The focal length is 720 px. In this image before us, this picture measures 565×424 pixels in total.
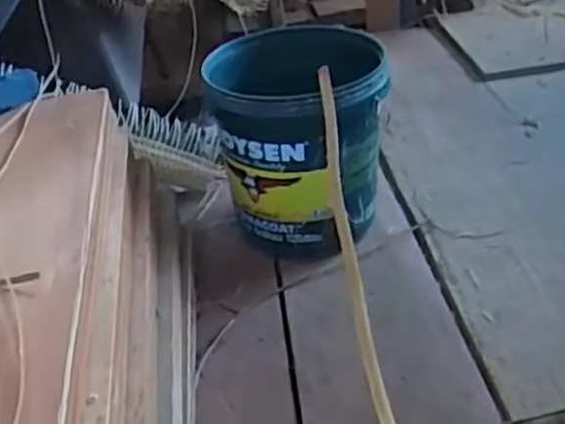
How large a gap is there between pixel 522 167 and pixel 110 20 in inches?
35.22

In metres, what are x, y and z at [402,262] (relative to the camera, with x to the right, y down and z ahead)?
(0.212, 0.090, 1.284)

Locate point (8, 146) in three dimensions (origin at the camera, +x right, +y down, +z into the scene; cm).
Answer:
(-39.3, -9.4, 102.3)

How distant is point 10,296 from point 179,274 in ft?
1.223

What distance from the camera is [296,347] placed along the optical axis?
1.128 m

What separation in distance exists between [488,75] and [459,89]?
0.161 meters

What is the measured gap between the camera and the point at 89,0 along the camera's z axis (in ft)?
4.422

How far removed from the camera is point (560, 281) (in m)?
1.197

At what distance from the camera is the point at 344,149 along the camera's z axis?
117.6 cm

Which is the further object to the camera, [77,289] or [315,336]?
[315,336]

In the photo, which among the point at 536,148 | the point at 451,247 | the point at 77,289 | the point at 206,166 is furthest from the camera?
the point at 536,148

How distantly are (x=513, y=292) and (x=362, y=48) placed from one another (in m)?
0.482

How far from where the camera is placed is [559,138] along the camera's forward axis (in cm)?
164.4

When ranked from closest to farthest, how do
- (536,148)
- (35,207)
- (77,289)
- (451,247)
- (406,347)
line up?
(77,289) → (35,207) → (406,347) → (451,247) → (536,148)

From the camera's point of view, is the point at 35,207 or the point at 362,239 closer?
the point at 35,207

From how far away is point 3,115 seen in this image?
43.61 inches

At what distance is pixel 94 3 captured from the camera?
1354mm

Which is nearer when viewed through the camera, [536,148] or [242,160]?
[242,160]

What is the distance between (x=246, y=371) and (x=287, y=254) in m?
0.254

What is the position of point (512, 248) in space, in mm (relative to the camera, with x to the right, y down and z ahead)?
(399, 64, 1272)

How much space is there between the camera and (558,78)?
1.872 metres

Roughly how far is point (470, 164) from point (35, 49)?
910 millimetres

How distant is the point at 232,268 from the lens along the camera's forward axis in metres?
1.276
